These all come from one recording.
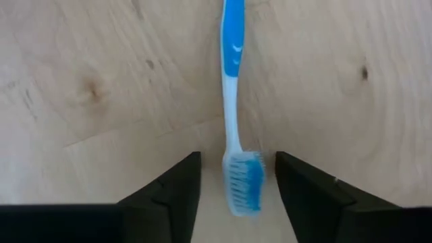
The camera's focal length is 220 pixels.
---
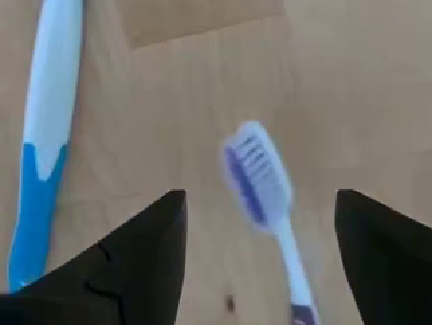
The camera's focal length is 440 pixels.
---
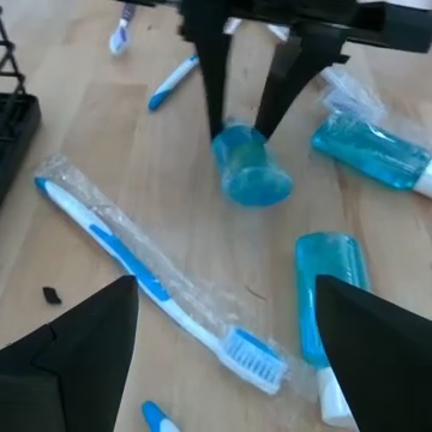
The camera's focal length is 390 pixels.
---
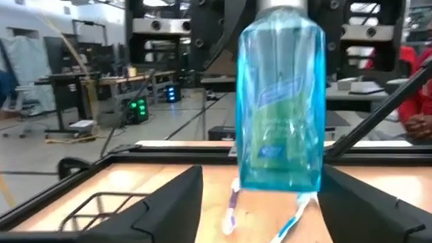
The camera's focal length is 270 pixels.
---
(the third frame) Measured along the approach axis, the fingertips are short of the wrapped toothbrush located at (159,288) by 7.7cm.
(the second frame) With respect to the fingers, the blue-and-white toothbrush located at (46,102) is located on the left.
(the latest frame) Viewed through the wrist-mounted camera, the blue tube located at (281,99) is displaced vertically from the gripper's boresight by 3.0cm up.
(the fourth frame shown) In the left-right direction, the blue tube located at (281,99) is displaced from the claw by 0.8cm to the right.
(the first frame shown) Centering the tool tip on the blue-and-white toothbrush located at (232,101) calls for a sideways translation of 0.4cm to the left.
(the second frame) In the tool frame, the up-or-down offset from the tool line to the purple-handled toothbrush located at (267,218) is 2.2cm down.
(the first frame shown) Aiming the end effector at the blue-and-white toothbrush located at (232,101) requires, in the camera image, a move up.
